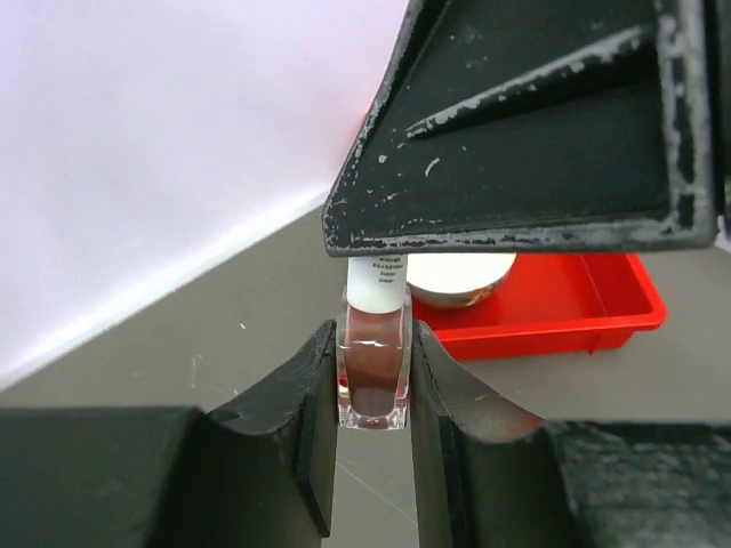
viewer distance to the point at column 407, row 379: 0.118 m
farthest of the point at column 570, row 225 and the point at column 668, row 364: the point at column 668, row 364
the point at column 407, row 379–the point at column 668, row 364 distance: 0.494 m
the point at column 109, row 224 depth (from camera): 0.547 m
the point at column 655, row 53 observed depth: 0.057 m
distance from camera to the point at column 676, row 312: 0.528 m
